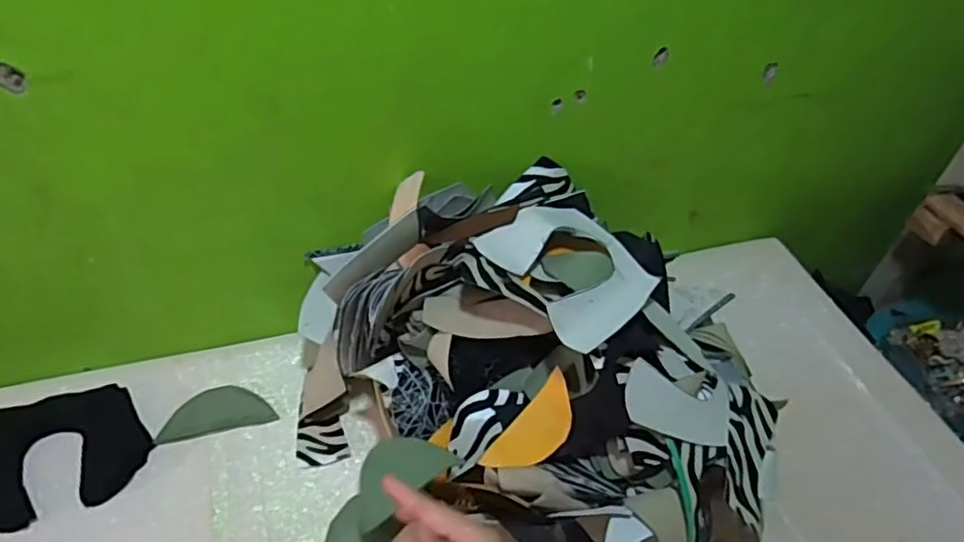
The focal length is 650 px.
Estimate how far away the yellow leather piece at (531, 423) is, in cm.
54.5
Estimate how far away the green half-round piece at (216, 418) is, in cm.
67.2
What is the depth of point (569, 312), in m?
0.545
